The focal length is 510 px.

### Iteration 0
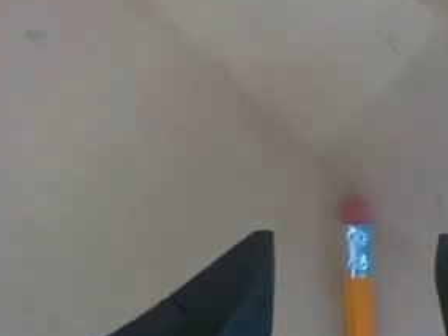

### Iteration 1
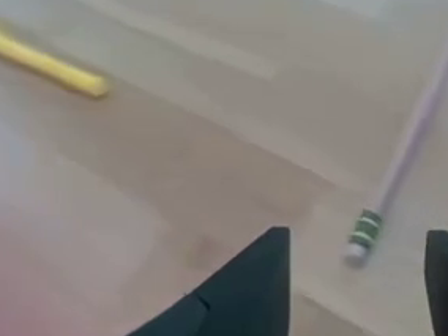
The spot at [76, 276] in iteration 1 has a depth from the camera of 217 millimeters.
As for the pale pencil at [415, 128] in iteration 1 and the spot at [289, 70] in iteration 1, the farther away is the spot at [289, 70] in iteration 1.
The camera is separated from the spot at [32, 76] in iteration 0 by 131 millimeters.
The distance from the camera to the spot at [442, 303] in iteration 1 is 90 millimeters.
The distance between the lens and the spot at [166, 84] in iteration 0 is 129 millimeters.
